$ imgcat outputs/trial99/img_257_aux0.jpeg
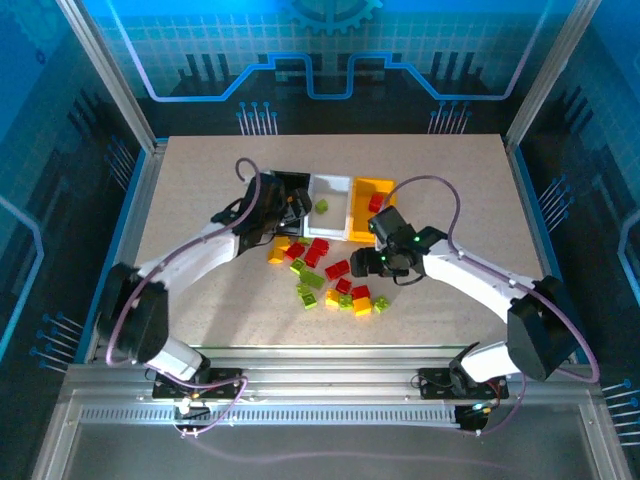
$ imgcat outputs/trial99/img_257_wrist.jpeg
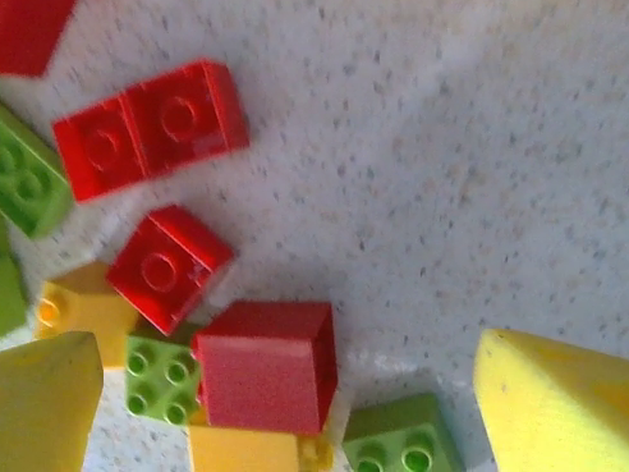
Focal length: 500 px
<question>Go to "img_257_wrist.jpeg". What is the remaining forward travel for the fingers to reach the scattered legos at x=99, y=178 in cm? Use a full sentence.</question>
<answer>Moving straight along its axis, the tool tip reaches the level of the scattered legos at x=99, y=178 after 8.9 centimetres.</answer>
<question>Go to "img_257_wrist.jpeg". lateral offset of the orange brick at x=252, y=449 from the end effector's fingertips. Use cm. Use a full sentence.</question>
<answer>To line the gripper up with the orange brick at x=252, y=449, it needs to move 1.0 centimetres left.</answer>
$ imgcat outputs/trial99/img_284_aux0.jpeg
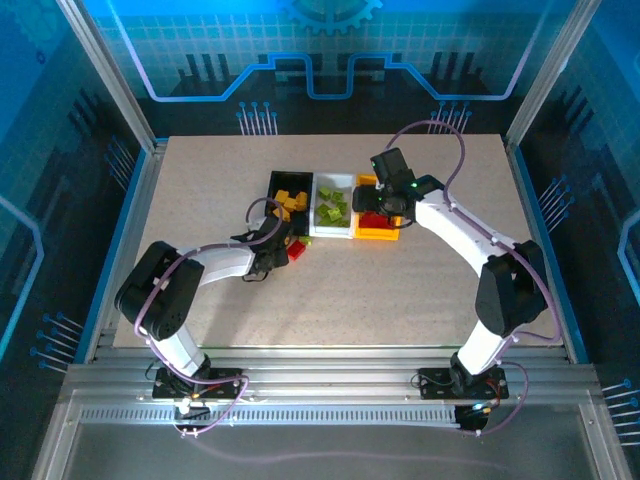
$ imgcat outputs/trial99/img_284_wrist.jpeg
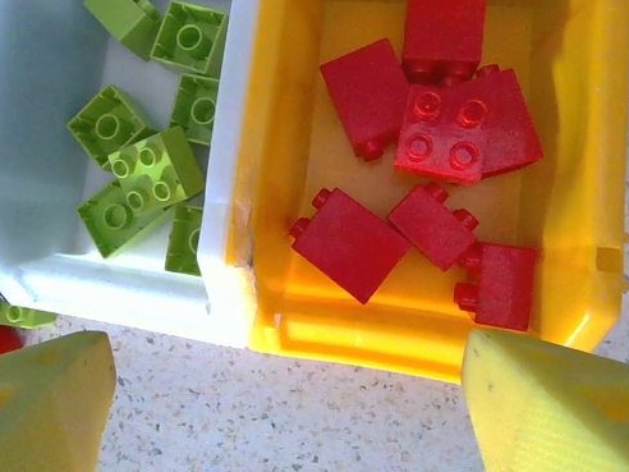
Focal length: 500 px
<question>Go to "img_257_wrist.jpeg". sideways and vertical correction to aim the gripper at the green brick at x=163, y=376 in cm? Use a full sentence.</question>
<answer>For the TCP to aim directly at the green brick at x=163, y=376, the required in-plane correction is 4.4 centimetres left and 7.4 centimetres down.</answer>
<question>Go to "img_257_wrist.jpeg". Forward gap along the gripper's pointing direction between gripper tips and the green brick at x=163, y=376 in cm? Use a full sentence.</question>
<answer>For the fingertips to be even with the green brick at x=163, y=376, the arm must advance 6.0 centimetres.</answer>
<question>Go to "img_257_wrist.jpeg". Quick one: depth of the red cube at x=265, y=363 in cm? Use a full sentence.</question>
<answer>The depth at the red cube at x=265, y=363 is 15.5 centimetres.</answer>
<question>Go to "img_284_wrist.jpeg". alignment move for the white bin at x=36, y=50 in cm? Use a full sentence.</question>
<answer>Aligning the claw with the white bin at x=36, y=50 in the tool frame takes 11.4 centimetres left and 2.0 centimetres up.</answer>
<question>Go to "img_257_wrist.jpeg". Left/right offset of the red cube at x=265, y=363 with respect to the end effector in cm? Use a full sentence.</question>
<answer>The side-to-side move that centers the gripper on the red cube at x=265, y=363 is 0.6 centimetres left.</answer>
